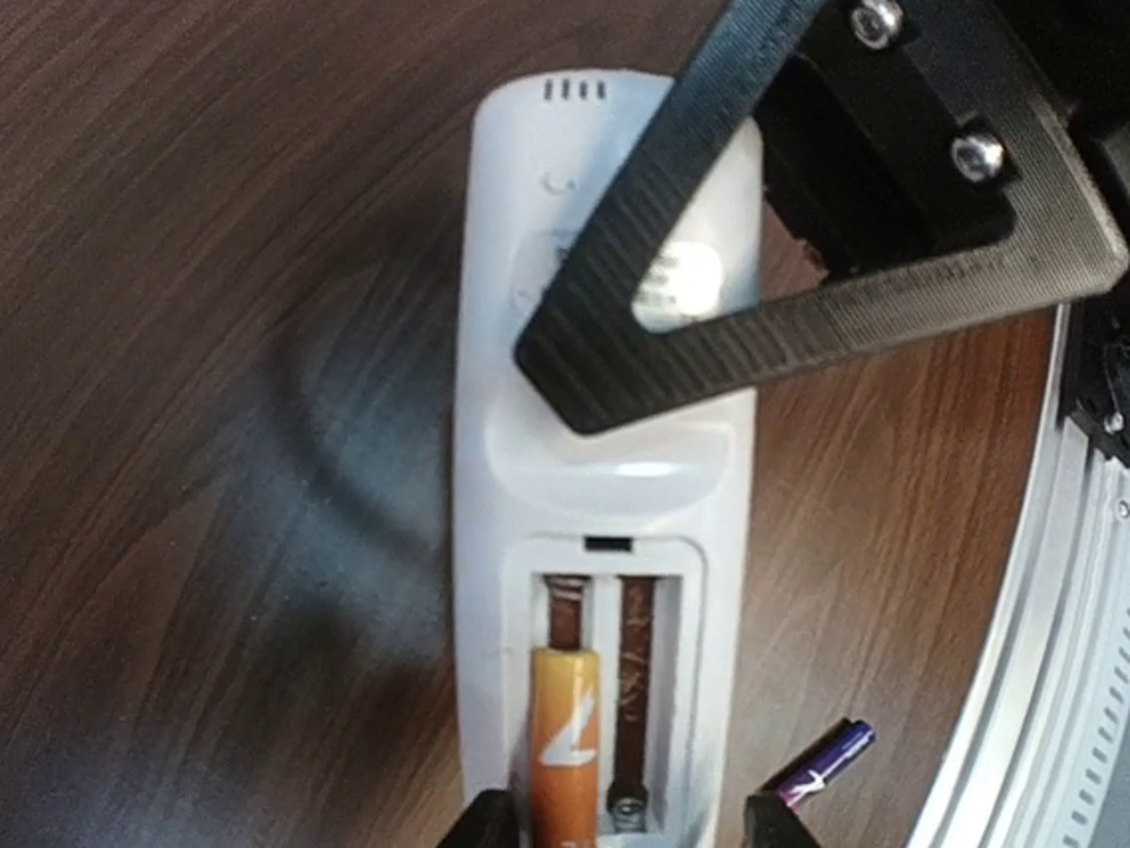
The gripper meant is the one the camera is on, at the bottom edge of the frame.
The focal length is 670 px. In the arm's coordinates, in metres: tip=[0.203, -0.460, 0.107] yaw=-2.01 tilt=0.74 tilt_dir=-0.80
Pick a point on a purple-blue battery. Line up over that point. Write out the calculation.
Purple-blue battery: at (850, 739)
Going straight down, the gripper lands at: (615, 812)
Offset right in the picture ~ 0.110 m
Offset up in the picture ~ -0.006 m (measured parallel to the ground, though from here the point appears above the landing spot)
Picture right, in the arm's axes = (cos(yaw), sin(yaw)) = (cos(-2.01), sin(-2.01)) = (-0.425, -0.905)
Picture up, in the arm's axes = (-sin(yaw), cos(yaw)) = (0.905, -0.425)
Move = offset right * picture right + offset up * picture up = 0.110 * (-0.425, -0.905) + (-0.006) * (0.905, -0.425) = (-0.052, -0.097) m
Goal = tip + move = (0.203, -0.460) + (-0.052, -0.097) = (0.151, -0.557) m
Distance to move = sqrt((-0.052)**2 + (-0.097)**2) = 0.110 m
Already lined up (within 0.02 m)? 0.110 >= 0.02, so no
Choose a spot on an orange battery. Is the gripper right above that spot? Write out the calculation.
Orange battery: at (562, 675)
Going straight down, the gripper lands at: (615, 812)
Offset right in the picture ~ -0.012 m
Offset up in the picture ~ 0.023 m
Picture right, in the arm's axes = (cos(yaw), sin(yaw)) = (cos(-2.01), sin(-2.01)) = (-0.425, -0.905)
Picture up, in the arm's axes = (-sin(yaw), cos(yaw)) = (0.905, -0.425)
Move = offset right * picture right + offset up * picture up = -0.012 * (-0.425, -0.905) + 0.023 * (0.905, -0.425) = (0.026, 0.001) m
Goal = tip + move = (0.203, -0.460) + (0.026, 0.001) = (0.229, -0.459) m
Distance to move = sqrt(0.026**2 + 0.001**2) = 0.026 m
Lined up (within 0.02 m)? 0.026 >= 0.02, so no
